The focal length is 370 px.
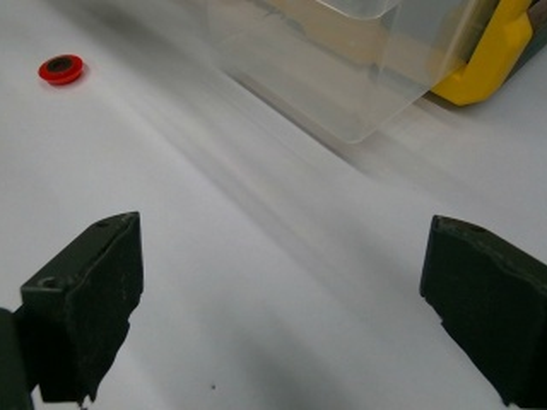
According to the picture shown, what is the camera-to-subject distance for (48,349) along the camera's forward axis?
59 millimetres

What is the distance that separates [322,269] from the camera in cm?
16.6

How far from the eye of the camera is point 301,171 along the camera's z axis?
0.652 feet

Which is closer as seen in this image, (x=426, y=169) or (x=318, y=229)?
(x=318, y=229)

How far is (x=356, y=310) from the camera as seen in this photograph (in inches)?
6.12

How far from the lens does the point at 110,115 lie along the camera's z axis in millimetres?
223

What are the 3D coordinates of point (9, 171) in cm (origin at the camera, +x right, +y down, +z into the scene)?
(-14.7, -1.9, 19.5)

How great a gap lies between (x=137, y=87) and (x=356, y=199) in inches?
6.22

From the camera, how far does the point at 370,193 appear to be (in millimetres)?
191

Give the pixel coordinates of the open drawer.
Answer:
(329,58)

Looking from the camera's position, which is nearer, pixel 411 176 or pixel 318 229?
pixel 318 229

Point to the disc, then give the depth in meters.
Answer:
(62,69), 0.241 meters

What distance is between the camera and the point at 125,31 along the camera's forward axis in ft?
0.915

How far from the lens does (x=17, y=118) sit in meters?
0.220

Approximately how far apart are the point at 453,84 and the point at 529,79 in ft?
0.248

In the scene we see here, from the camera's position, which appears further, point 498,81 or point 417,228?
point 498,81

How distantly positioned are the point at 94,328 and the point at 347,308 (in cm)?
11.3

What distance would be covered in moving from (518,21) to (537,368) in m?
0.179

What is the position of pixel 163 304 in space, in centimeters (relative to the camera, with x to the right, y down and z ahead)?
(-4.7, 4.2, 15.4)
